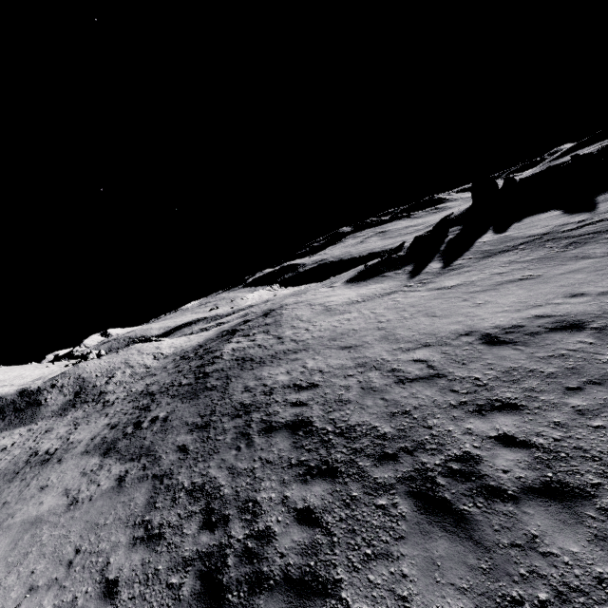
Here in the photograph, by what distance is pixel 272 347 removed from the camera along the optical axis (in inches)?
663

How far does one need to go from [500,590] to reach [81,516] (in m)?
10.1

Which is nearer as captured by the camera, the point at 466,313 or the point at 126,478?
the point at 126,478

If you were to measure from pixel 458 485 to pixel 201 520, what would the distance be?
543 centimetres

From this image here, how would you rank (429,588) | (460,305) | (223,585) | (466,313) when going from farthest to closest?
(460,305) → (466,313) → (223,585) → (429,588)

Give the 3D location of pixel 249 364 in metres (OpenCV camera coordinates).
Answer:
(-2.76, 3.05, 15.38)

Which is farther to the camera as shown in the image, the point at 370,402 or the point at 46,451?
the point at 46,451

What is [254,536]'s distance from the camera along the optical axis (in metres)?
5.88

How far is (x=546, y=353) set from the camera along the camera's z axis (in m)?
7.79

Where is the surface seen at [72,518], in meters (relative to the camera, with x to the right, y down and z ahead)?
(-6.50, 6.02, 8.55)

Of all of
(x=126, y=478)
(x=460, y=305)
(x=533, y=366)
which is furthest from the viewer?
(x=460, y=305)

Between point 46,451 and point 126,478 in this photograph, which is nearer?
point 126,478

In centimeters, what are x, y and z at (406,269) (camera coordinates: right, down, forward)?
(907, -308, 2698)

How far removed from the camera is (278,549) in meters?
5.44

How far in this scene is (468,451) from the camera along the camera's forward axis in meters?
5.86

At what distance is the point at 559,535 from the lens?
4.12 m

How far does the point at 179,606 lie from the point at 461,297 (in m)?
14.4

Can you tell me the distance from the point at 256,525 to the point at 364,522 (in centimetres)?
225

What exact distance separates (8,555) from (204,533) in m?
6.24

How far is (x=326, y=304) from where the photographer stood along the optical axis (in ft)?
74.6

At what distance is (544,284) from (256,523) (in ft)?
44.1

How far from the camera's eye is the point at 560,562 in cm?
386

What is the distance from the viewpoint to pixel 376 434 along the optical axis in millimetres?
7207
